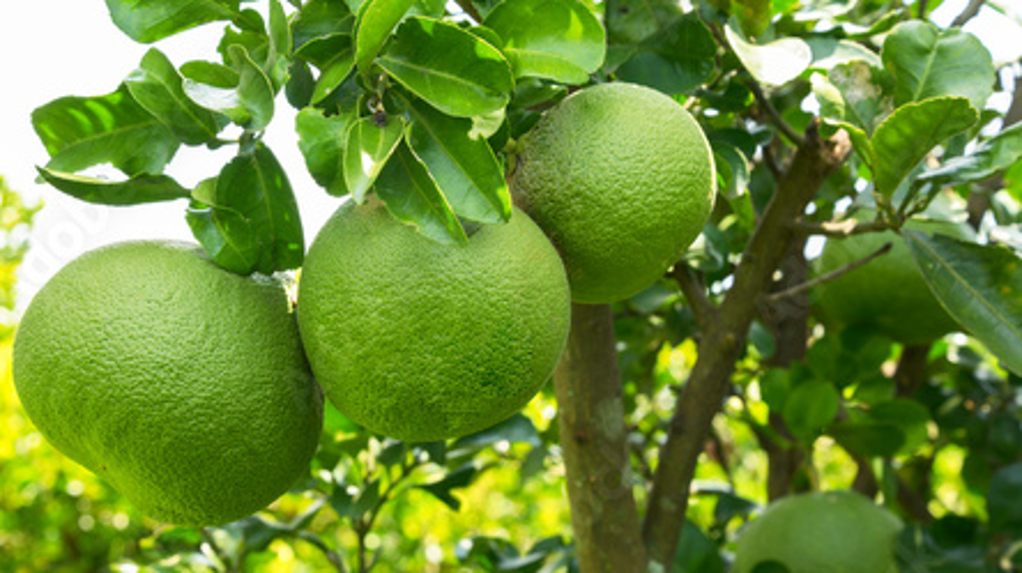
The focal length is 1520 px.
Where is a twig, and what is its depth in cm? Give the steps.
Location: (825, 277)
Edge pixels: (767, 302), (889, 247)
Apparent span = √((889 - 767)² + (302 - 247)²) = 134 px
True span ≈ 8.3 cm
Distance from the camera = focal length · true span / apparent span = 1520 · 8.3 / 134 = 94.1 cm
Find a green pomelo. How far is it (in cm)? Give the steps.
Location: (171, 380)
Edge pixels: (37, 293), (307, 468)
Apparent span = √((307 - 37)² + (468 - 293)²) = 322 px
True span ≈ 14.8 cm
Distance from the camera = focal length · true span / apparent span = 1520 · 14.8 / 322 = 69.9 cm
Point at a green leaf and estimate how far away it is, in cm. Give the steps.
Location: (116, 189)
Edge pixels: (40, 176), (189, 194)
Apparent span = √((189 - 40)² + (194 - 176)²) = 150 px
True span ≈ 7.3 cm
Distance from the camera = focal length · true span / apparent span = 1520 · 7.3 / 150 = 74.0 cm
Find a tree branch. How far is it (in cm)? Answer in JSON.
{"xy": [730, 346], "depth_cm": 92.3}
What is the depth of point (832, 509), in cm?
106.2
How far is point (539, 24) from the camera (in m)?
0.694
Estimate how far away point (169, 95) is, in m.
0.709
